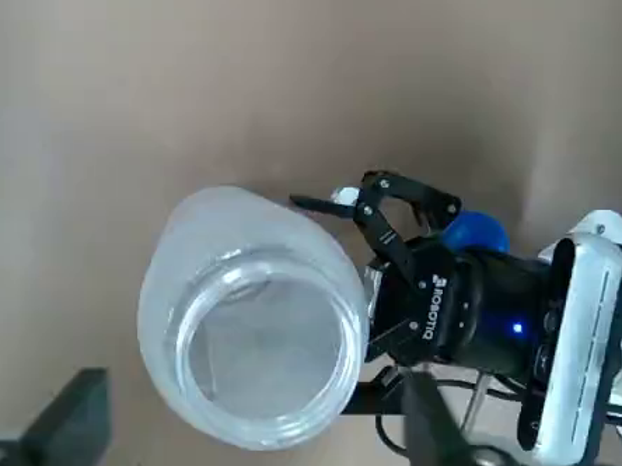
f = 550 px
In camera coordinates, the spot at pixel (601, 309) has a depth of 0.269 m.
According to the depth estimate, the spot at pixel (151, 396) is 0.405 m from the camera.
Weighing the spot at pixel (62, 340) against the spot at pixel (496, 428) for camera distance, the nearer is the spot at pixel (62, 340).
